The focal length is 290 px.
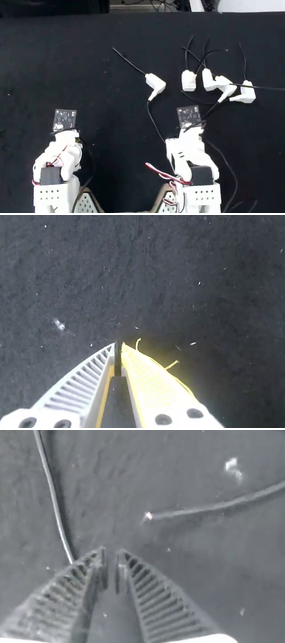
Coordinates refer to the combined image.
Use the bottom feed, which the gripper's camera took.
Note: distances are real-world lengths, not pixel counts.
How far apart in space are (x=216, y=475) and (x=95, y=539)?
0.07 meters

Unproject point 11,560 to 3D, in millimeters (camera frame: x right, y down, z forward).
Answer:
(-66, 12, 142)

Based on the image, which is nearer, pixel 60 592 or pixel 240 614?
pixel 60 592

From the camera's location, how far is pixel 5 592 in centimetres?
14.0

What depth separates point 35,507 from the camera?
145mm

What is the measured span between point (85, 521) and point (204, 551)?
0.205 feet

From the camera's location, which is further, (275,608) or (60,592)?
(275,608)

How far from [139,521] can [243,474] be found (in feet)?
0.20

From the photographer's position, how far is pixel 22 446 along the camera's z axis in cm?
14.8

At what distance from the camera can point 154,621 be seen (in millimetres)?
90

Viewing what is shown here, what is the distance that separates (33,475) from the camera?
0.15 m

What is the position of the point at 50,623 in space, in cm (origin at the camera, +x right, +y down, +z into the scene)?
(-2.7, 2.6, 8.6)

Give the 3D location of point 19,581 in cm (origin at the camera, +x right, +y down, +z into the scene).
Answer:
(-6.0, 2.2, 14.1)

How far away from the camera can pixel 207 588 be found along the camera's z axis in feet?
0.47

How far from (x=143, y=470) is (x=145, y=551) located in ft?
0.14

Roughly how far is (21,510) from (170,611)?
95 mm

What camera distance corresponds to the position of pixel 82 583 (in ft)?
0.34

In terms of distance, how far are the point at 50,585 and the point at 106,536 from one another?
5.0 centimetres

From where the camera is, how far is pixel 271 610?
145mm

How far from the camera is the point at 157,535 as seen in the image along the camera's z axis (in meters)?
0.15

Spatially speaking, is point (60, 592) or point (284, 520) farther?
point (284, 520)
